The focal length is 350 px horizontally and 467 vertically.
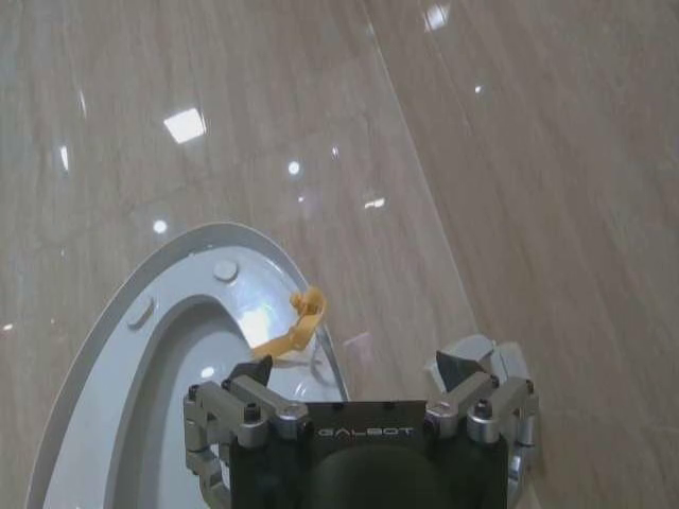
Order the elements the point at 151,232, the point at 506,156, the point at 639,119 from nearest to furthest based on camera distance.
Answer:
the point at 639,119
the point at 506,156
the point at 151,232

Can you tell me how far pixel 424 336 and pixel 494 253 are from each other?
0.736 feet

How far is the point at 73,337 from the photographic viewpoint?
778 mm

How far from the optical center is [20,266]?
2.727 ft

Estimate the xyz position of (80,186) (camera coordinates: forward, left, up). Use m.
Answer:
(0.869, 0.664, 0.145)

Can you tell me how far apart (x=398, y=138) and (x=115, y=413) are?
70.5cm

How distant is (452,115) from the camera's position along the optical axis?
2.010 feet

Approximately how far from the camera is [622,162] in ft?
1.02

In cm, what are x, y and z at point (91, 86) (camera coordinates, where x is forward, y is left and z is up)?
(92.5, 67.6, 35.6)

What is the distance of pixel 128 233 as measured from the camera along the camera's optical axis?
2.750ft

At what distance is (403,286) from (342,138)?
320 mm

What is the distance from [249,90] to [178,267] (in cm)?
51.5

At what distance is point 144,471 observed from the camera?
459 mm

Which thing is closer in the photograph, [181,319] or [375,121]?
[181,319]

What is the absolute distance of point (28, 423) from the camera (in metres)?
0.73

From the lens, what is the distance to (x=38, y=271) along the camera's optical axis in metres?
0.82

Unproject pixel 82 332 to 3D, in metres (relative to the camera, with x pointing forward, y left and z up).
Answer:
(0.780, 0.591, -0.120)

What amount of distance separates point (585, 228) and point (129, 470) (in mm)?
592

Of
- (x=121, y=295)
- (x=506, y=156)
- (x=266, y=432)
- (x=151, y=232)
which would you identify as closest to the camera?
(x=266, y=432)

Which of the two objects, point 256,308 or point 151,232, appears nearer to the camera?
point 256,308

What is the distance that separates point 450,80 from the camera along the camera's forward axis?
59.4 centimetres

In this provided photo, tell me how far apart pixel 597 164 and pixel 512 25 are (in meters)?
0.17

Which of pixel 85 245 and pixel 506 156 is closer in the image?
pixel 506 156
